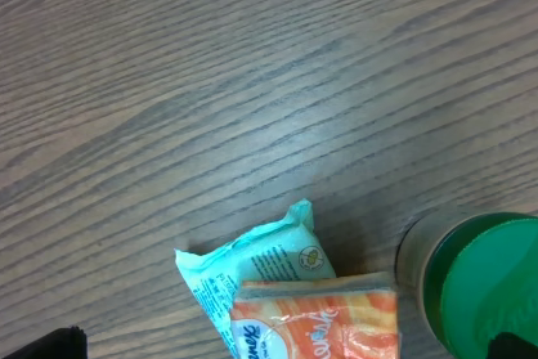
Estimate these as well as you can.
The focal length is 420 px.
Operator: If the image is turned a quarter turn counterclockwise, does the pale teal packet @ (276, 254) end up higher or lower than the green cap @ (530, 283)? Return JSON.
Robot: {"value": "lower"}
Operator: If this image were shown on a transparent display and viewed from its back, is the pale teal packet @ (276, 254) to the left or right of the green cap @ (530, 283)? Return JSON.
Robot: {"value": "right"}
